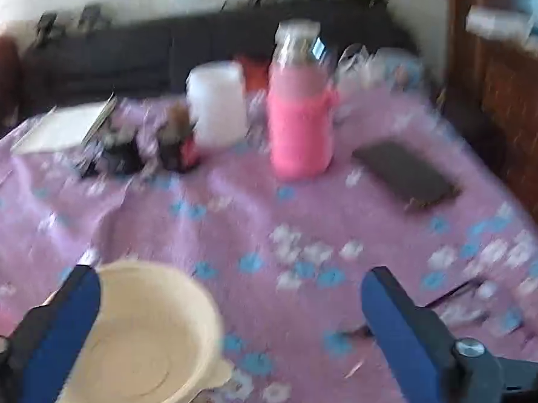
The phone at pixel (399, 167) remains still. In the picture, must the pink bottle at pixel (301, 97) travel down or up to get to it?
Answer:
down
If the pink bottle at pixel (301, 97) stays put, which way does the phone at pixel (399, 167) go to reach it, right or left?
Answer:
left
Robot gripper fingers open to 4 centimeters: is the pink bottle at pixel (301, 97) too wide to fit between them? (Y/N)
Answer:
Y
